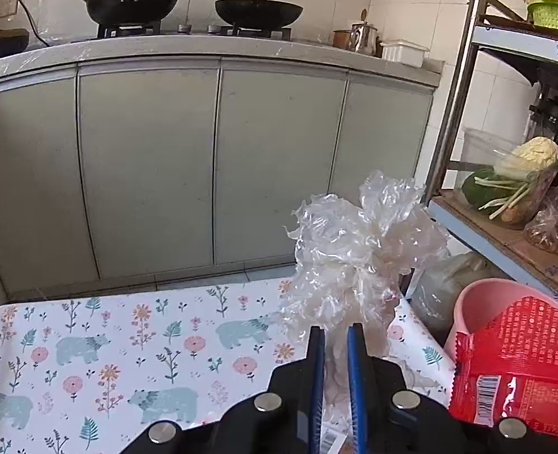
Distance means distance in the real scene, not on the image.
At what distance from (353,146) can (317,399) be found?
1.12m

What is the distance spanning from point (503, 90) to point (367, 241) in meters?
1.07

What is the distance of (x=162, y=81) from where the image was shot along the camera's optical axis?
82.7 cm

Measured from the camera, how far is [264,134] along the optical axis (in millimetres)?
1007

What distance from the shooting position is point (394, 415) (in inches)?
2.70

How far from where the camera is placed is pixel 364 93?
1045 millimetres

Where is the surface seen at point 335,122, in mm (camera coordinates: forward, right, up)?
(1068, 176, 340)

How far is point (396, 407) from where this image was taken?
7.0cm

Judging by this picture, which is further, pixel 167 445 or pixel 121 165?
pixel 121 165

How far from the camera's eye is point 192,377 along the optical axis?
29.9 centimetres

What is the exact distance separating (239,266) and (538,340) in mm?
1111

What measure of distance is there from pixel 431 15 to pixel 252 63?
0.79 meters

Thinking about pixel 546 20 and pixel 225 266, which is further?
pixel 225 266

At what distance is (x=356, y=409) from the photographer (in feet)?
0.24

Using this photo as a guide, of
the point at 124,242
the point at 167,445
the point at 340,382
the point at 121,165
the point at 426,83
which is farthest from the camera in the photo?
the point at 426,83

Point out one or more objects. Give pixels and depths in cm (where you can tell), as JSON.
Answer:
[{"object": "flat red snack wrapper", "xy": [545, 373]}, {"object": "metal shelf rack", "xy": [509, 252], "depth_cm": 51.0}, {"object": "floral table", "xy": [116, 373], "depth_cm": 28.9}, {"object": "crumpled clear plastic bag", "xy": [359, 255]}]

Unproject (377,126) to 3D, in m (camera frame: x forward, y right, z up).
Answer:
(1.123, 0.332, 0.354)

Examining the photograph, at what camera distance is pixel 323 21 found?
1.41 metres
